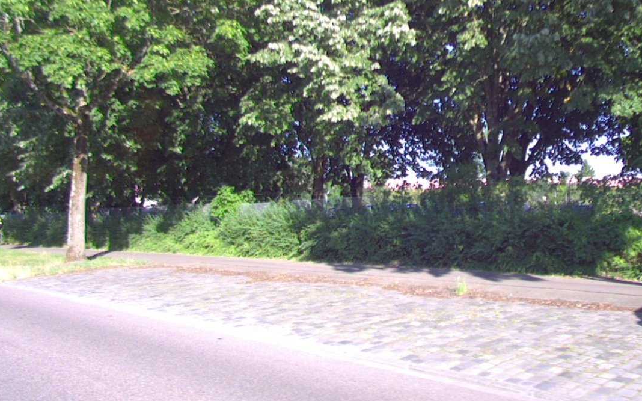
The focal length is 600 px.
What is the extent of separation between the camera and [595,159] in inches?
1079

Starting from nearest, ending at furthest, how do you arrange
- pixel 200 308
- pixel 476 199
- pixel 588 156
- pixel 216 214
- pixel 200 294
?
pixel 200 308 → pixel 200 294 → pixel 476 199 → pixel 216 214 → pixel 588 156

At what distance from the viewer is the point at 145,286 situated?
1562 centimetres

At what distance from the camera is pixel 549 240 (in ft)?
41.1

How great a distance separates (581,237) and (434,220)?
4.08 m

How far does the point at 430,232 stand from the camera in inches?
588

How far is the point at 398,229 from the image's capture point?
15.9 meters

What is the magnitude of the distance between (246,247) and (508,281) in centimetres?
1116

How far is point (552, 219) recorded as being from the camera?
12.6m

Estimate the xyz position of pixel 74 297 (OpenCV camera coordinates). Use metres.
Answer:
(-5.38, 2.10, 14.23)

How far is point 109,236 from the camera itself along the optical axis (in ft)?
96.2

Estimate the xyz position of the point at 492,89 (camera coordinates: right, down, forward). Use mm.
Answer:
(5378, -3383, 18291)

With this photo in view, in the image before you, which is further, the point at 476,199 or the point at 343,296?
the point at 476,199

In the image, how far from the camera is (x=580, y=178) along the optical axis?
13.8 meters

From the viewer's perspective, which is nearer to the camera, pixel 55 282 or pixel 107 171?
pixel 55 282

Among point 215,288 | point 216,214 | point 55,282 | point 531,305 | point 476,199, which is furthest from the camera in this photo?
point 216,214

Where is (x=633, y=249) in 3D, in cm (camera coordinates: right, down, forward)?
(627, 96, 1132)

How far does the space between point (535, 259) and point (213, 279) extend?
858cm

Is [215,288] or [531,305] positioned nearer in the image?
[531,305]

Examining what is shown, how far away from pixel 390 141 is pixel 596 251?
22.8 metres

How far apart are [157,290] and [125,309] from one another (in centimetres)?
288

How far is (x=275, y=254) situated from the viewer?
65.2 feet

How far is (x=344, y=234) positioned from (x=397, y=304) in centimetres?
710
